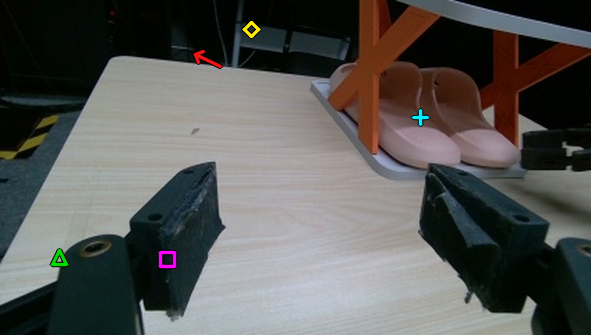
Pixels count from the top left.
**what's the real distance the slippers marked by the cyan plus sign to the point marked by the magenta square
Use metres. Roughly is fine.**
0.4 metres

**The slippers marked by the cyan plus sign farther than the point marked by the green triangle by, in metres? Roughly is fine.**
0.2 metres

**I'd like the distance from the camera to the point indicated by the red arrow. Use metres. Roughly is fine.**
2.1 metres

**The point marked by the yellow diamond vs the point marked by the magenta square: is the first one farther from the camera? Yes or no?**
yes

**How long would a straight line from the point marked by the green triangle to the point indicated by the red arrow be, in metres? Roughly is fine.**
2.2 metres

